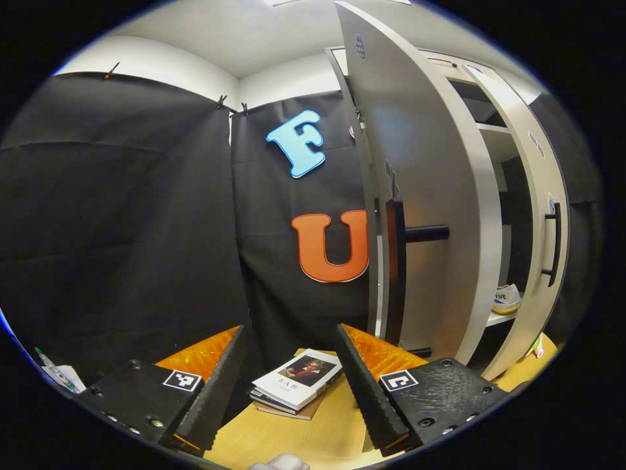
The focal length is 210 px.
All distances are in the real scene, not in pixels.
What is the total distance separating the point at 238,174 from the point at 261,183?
0.419 feet

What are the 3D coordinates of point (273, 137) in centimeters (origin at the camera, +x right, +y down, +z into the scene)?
(-17.7, -52.2, 87.0)

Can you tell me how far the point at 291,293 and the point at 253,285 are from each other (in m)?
0.19

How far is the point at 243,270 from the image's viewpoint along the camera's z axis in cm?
93.8

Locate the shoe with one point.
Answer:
(506, 299)

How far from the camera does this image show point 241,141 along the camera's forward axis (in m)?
0.89

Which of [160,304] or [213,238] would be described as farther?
[213,238]

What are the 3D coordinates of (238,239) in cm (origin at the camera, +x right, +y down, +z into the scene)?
(-34.6, 2.5, 92.5)

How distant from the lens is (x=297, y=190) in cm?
87.8

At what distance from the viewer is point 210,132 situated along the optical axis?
76.8 cm

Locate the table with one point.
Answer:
(299, 440)

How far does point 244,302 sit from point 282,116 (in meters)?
1.02

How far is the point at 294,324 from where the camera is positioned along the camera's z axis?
901 millimetres

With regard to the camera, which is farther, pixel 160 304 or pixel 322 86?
pixel 322 86

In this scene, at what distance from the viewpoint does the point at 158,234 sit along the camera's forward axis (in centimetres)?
58.8

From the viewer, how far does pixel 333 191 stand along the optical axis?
2.759 feet

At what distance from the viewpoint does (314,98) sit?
0.82 meters

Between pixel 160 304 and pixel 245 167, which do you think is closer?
pixel 160 304

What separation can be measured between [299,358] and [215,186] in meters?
0.83
